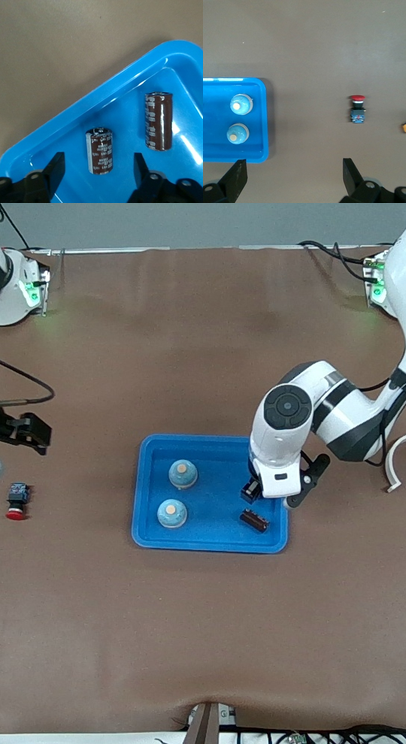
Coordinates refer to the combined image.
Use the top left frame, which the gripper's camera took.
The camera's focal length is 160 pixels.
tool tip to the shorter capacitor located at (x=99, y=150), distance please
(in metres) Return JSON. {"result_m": 0.017}
